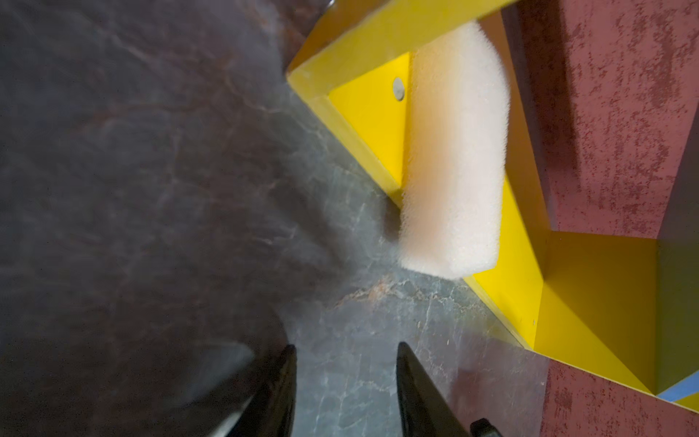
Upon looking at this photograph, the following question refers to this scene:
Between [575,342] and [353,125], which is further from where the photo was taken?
[575,342]

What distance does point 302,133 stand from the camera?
9.9cm

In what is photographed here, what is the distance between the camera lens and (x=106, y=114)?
0.199 feet

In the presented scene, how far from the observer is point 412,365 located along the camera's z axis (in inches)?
3.15

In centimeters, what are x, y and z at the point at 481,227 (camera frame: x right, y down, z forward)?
(7.1, 0.5, 13.1)

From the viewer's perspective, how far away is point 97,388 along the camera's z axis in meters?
0.062

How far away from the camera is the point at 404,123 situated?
0.406 feet

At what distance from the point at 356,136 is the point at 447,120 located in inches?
1.79

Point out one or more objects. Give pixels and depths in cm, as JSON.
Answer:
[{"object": "cream sponge", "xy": [453, 151], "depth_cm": 11.6}]

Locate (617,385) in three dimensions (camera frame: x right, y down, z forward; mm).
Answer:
(608, 354, 552)

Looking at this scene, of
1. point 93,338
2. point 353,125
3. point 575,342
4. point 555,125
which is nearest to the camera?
point 93,338

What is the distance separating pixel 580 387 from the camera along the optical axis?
23.13 inches

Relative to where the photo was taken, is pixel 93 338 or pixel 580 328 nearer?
pixel 93 338

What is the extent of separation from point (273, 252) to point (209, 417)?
53 mm

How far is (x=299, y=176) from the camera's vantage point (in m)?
0.098

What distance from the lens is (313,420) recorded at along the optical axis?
0.360 feet

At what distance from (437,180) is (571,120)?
0.435 meters
